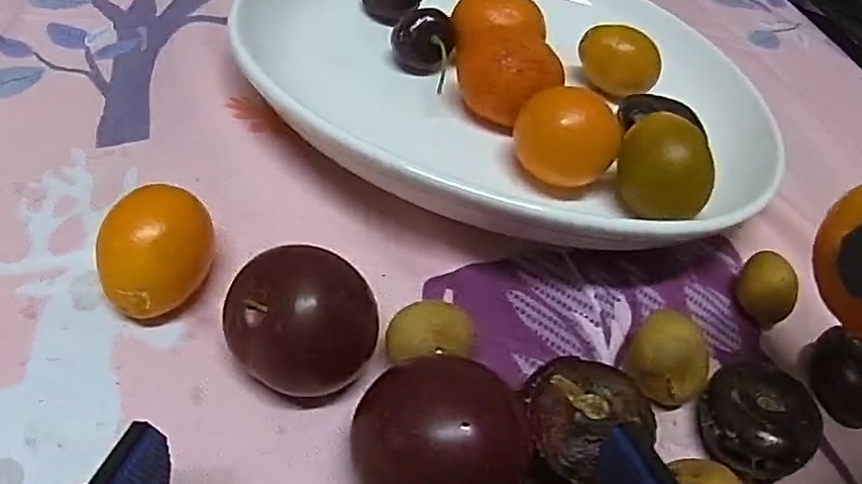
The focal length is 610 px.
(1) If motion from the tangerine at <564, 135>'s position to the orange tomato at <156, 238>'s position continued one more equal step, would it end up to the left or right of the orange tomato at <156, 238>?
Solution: left
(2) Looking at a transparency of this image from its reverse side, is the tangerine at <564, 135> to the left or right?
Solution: left
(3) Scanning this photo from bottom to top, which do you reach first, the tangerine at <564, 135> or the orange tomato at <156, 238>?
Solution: the orange tomato
